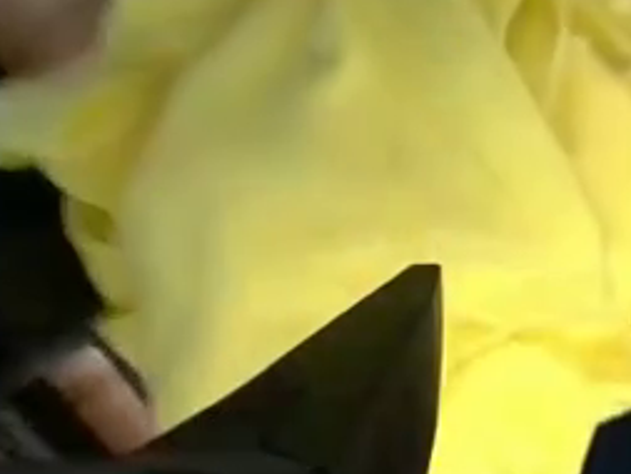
measured depth of point (96,323): 23.9 cm
point (552,275) depth: 18.2 cm
point (455,106) depth (from camera): 16.4 cm
depth reading for point (155,160): 18.8 cm
spatial distance point (150,21) to point (290,120): 5.4 cm
point (155,160) → point (200,38) length: 3.3 cm
